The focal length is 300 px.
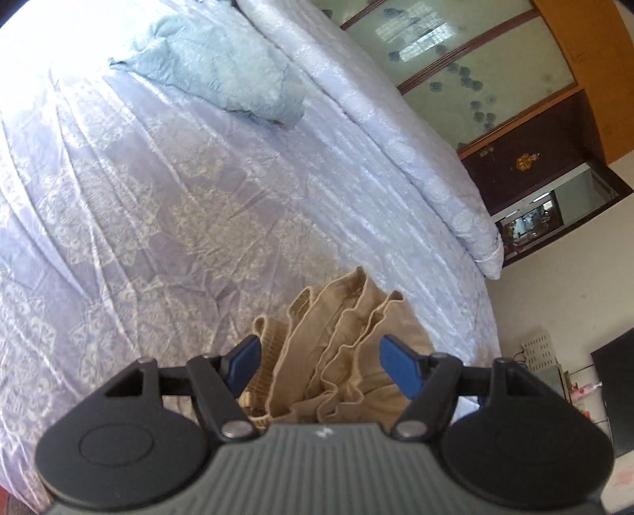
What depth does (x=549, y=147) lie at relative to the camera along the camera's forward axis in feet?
6.244

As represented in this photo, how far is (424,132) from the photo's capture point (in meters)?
1.138

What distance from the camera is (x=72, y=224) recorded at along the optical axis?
0.483 ft

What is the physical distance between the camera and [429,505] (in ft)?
0.123

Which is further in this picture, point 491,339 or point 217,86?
point 491,339

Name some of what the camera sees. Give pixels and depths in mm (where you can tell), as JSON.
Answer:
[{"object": "wardrobe", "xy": [487, 79], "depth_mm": 1593}, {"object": "bed", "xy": [158, 218], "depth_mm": 210}, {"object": "bunched tan pants", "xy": [340, 337]}, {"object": "folded white quilt", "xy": [377, 130], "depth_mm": 785}, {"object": "pale blue pillow", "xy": [222, 75], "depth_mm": 309}]

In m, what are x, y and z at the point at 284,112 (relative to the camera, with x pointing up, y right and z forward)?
(0.228, -0.057, 0.374)

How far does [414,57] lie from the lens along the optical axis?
162.9 cm

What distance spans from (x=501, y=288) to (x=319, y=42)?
2120 millimetres

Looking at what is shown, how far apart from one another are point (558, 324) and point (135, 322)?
7.132 feet

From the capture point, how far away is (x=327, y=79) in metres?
0.691

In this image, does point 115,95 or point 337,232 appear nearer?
point 115,95

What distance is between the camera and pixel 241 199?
29.6 centimetres

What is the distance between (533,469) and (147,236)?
24.7 cm

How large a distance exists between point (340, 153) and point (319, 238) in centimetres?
28.2

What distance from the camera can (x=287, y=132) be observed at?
0.442 metres

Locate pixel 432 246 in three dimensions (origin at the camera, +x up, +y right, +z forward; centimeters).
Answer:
(7.2, 29.4, 77.1)

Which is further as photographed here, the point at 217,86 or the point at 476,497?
the point at 217,86
